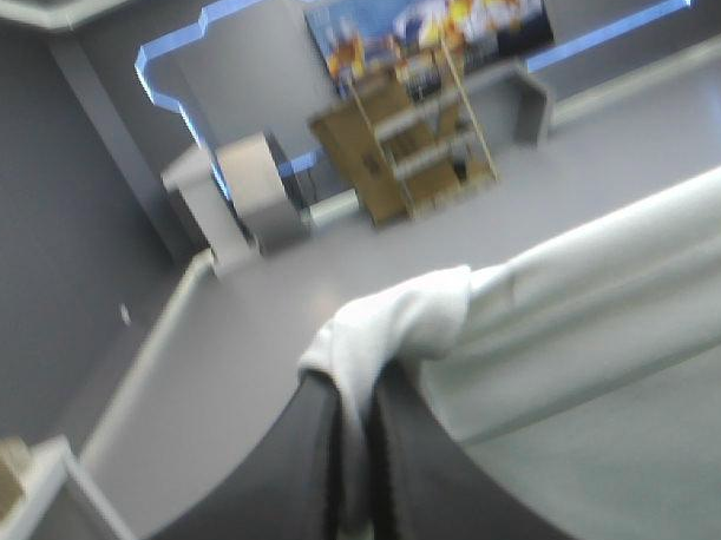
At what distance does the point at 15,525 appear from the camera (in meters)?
1.54

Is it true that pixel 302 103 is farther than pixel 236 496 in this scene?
Yes

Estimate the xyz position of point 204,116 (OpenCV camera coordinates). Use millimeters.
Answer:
(-1553, -1539, 5758)

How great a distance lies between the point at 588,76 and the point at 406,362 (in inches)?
240.80

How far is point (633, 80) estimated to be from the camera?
5552mm

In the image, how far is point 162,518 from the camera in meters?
2.36

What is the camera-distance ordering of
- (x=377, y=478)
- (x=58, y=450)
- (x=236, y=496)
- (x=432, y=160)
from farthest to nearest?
(x=432, y=160) > (x=58, y=450) > (x=377, y=478) > (x=236, y=496)

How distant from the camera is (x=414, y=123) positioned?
16.512 feet

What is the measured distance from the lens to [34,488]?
168.0 cm

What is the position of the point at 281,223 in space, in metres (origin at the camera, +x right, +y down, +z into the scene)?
(-0.799, -0.473, 5.859)

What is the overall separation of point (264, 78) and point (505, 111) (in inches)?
93.55

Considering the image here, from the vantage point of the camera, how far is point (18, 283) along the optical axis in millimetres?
3496

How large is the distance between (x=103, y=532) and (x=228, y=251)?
170.76 inches

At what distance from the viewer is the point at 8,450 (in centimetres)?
166.7

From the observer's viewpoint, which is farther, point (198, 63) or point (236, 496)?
point (198, 63)

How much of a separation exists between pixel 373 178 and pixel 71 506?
3.86 metres

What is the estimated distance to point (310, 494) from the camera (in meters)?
0.07
